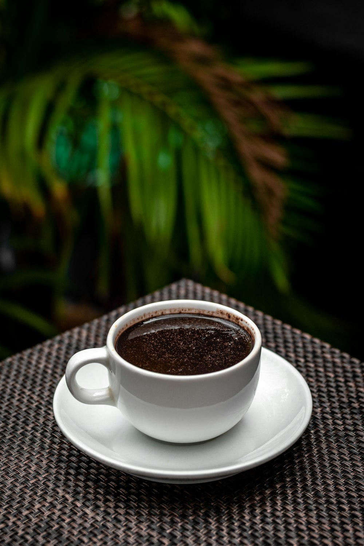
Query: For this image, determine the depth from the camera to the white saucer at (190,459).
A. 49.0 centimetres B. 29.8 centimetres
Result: A. 49.0 centimetres
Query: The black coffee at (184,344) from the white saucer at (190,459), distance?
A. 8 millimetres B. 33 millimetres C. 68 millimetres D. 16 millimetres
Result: C. 68 millimetres
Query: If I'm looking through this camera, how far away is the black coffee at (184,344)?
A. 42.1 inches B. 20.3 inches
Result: B. 20.3 inches
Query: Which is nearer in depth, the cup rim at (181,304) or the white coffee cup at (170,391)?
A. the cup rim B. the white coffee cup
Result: B. the white coffee cup
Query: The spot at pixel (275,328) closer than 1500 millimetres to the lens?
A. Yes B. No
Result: A. Yes
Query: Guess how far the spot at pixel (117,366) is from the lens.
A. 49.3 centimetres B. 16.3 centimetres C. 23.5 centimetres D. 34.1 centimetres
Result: A. 49.3 centimetres
